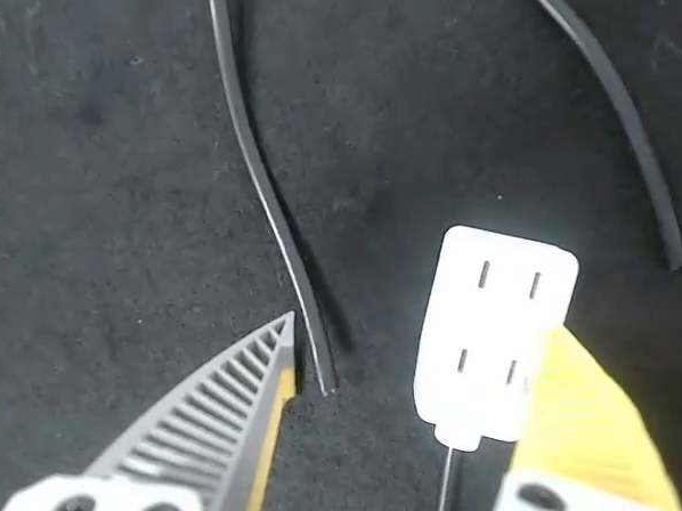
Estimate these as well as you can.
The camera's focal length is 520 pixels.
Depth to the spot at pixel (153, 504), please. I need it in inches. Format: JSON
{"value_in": 2.8}
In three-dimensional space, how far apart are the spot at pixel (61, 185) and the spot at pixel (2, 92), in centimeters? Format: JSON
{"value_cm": 3.3}
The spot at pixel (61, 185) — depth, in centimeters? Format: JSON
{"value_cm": 15.2}
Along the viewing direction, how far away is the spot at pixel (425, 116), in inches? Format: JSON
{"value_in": 5.4}
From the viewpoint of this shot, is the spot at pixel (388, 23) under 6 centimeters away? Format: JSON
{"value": false}
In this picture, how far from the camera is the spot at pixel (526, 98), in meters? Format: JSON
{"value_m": 0.135}
